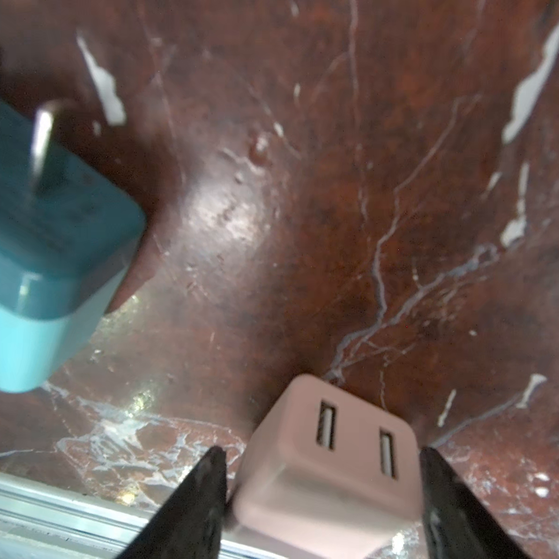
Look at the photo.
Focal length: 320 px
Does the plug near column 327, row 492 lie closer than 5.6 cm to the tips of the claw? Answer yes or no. Yes.
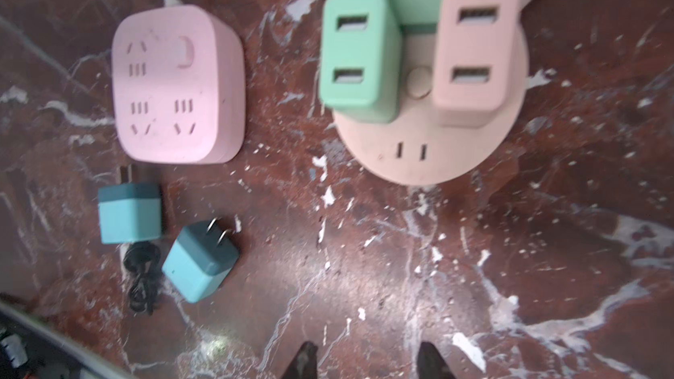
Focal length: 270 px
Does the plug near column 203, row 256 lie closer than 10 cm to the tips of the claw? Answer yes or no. No.
